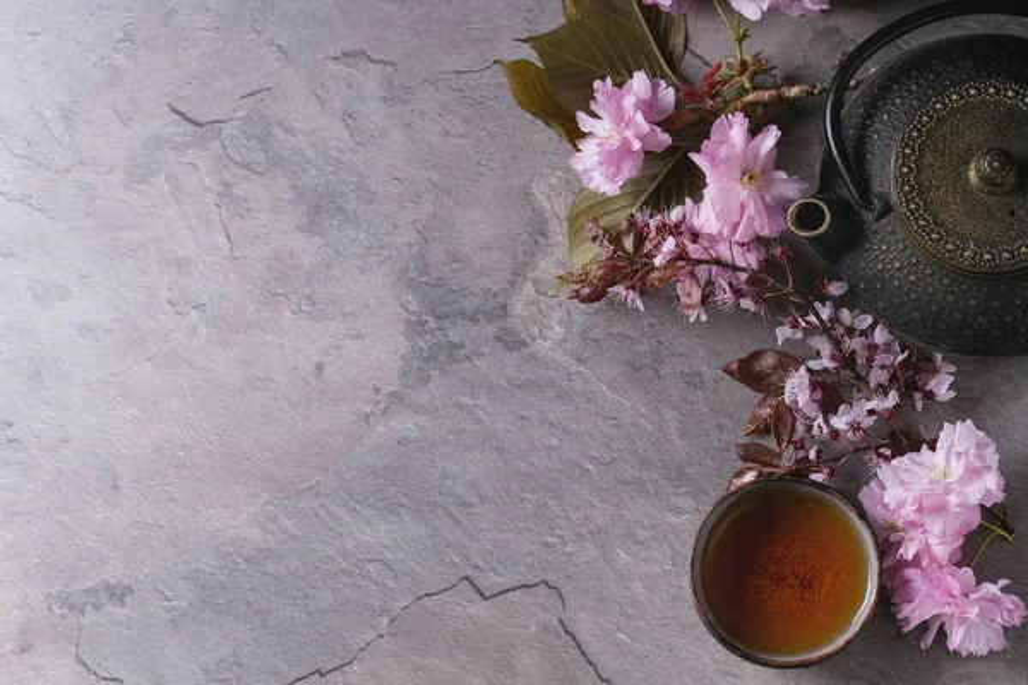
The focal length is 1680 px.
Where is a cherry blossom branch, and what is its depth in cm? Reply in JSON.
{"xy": [775, 285], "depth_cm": 68.9}
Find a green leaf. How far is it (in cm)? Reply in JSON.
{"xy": [634, 196], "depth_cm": 71.4}
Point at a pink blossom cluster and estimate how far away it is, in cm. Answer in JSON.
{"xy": [936, 540], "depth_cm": 67.1}
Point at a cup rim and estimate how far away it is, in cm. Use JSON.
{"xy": [785, 660], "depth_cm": 68.1}
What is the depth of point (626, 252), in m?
0.704
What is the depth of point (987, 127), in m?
0.653
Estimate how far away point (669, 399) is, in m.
0.729
